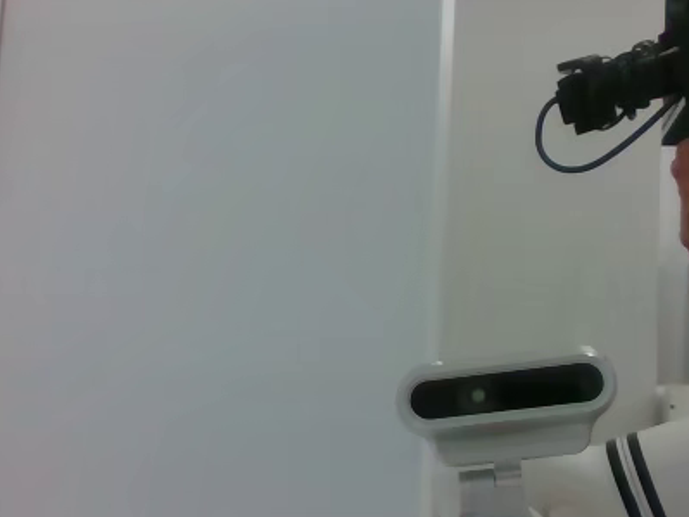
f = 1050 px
pixel 627,293 or pixel 152,165 farther away: pixel 627,293
farther object (pixel 556,38 | pixel 63,132): pixel 556,38
pixel 47,293 vs pixel 496,329 farther: pixel 496,329
pixel 195,85 distance from viewpoint: 0.953 m
direct distance pixel 195,85–pixel 496,329: 1.126 m
line length pixel 63,132 to pixel 556,38: 1.325 m
spatial distance pixel 627,293 to pixel 47,293: 1.279 m
